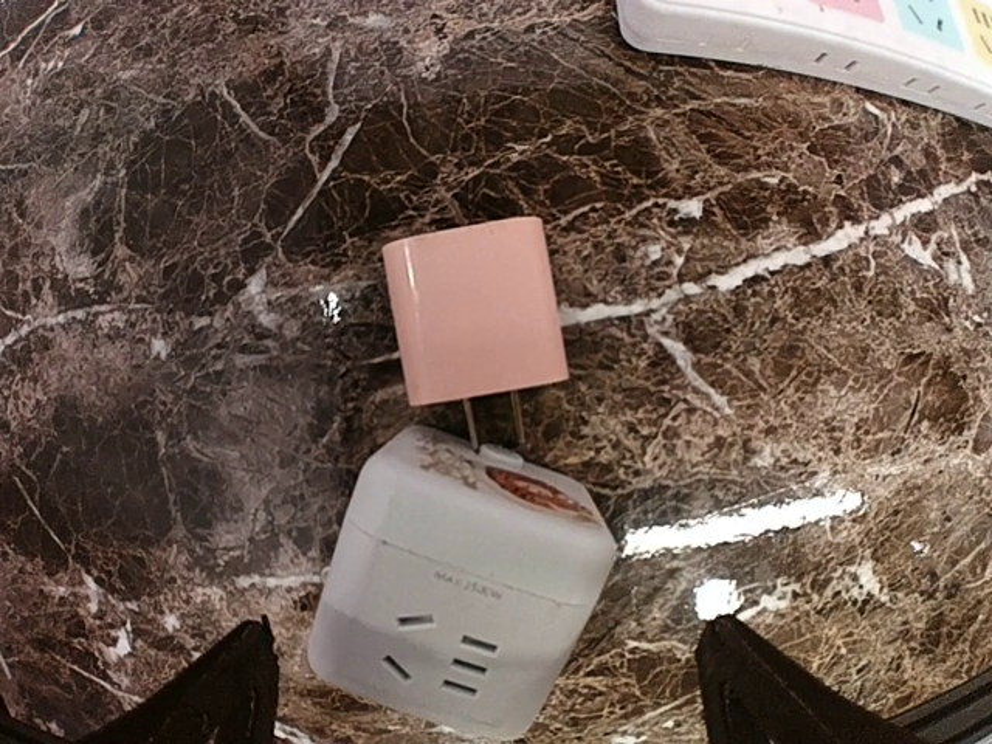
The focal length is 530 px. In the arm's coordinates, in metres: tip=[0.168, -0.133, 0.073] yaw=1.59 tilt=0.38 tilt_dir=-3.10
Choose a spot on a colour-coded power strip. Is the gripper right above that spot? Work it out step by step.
Colour-coded power strip: at (839, 34)
Spot straight below the gripper: (496, 635)
Gap right in the image ≈ 0.111 m
Gap up in the image ≈ 0.156 m
Image right, in the arm's axes = (cos(yaw), sin(yaw)) = (cos(1.59), sin(1.59)) = (-0.019, 1.000)
Image up, in the arm's axes = (-sin(yaw), cos(yaw)) = (-1.000, -0.019)
Move = gap right × image right + gap up × image up = 0.111 × (-0.019, 1.000) + 0.156 × (-1.000, -0.019) = (-0.158, 0.108) m
Goal = tip + move = (0.168, -0.133) + (-0.158, 0.108) = (0.010, -0.025) m
Length of the move = √((-0.158)² + 0.108²) = 0.191 m
Lined up (within 0.02 m)? 0.191 ≥ 0.02, so no
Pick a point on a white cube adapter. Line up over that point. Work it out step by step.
White cube adapter: at (473, 558)
Spot straight below the gripper: (496, 635)
Gap right in the image ≈ -0.004 m
Gap up in the image ≈ 0.018 m
Image right, in the arm's axes = (cos(yaw), sin(yaw)) = (cos(1.59), sin(1.59)) = (-0.019, 1.000)
Image up, in the arm's axes = (-sin(yaw), cos(yaw)) = (-1.000, -0.019)
Move = gap right × image right + gap up × image up = -0.004 × (-0.019, 1.000) + 0.018 × (-1.000, -0.019) = (-0.018, -0.004) m
Goal = tip + move = (0.168, -0.133) + (-0.018, -0.004) = (0.150, -0.137) m
Length of the move = √((-0.018)² + (-0.004)²) = 0.018 m
Already lined up (within 0.02 m)? 0.018 < 0.02, so yes
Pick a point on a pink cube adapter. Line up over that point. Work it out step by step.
Pink cube adapter: at (473, 303)
Spot straight below the gripper: (496, 635)
Gap right in the image ≈ -0.004 m
Gap up in the image ≈ 0.070 m
Image right, in the arm's axes = (cos(yaw), sin(yaw)) = (cos(1.59), sin(1.59)) = (-0.019, 1.000)
Image up, in the arm's axes = (-sin(yaw), cos(yaw)) = (-1.000, -0.019)
Move = gap right × image right + gap up × image up = -0.004 × (-0.019, 1.000) + 0.070 × (-1.000, -0.019) = (-0.070, -0.005) m
Goal = tip + move = (0.168, -0.133) + (-0.070, -0.005) = (0.098, -0.138) m
Length of the move = √((-0.070)² + (-0.005)²) = 0.070 m
Already lined up (within 0.02 m)? 0.070 ≥ 0.02, so no
